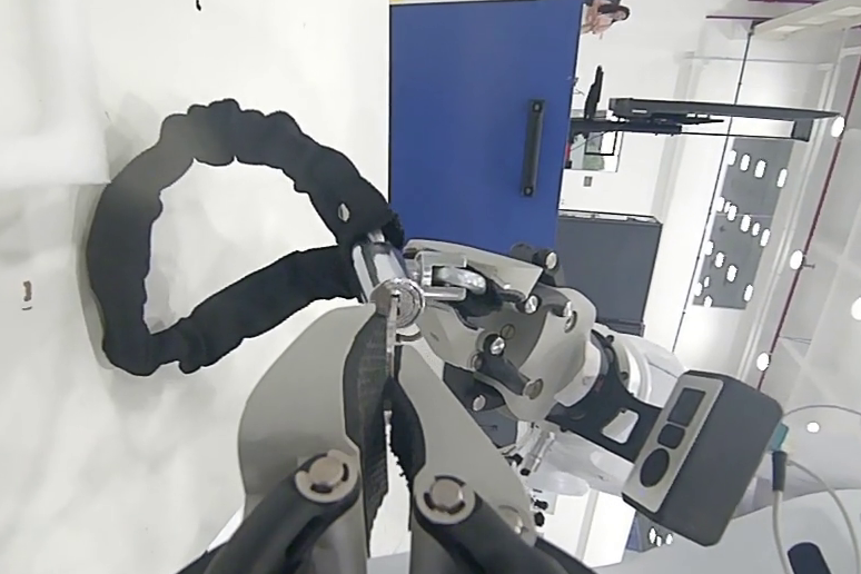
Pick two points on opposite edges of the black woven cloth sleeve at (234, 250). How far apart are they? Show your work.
Real size: about 10.9 cm
Edge pixels: (170, 116), (272, 327)
Apparent size = sqrt((272 - 170)^2 + (327 - 116)^2) = 234 px
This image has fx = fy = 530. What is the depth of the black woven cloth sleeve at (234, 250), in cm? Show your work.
Depth = focal length * real size / apparent size = 530 * 10.9 / 234 = 24.7 cm
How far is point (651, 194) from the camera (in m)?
5.613
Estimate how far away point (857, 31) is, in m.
5.261
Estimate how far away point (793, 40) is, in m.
5.521
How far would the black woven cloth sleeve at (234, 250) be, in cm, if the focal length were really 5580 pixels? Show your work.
Depth = focal length * real size / apparent size = 5580 * 10.9 / 234 = 259.9 cm
